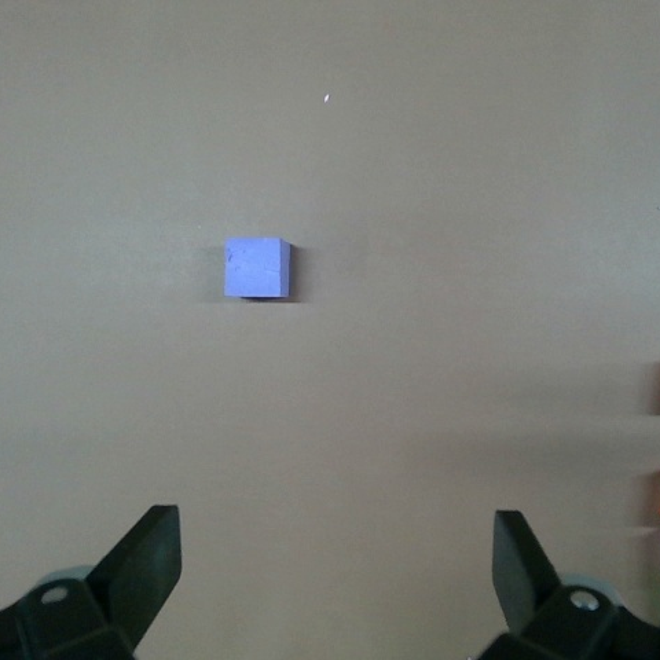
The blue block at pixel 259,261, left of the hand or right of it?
Left

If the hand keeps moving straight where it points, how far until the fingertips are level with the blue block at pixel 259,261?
40cm

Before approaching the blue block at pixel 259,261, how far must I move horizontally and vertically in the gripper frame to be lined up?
Left by 11cm and up by 10cm

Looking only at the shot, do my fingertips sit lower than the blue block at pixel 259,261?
Yes

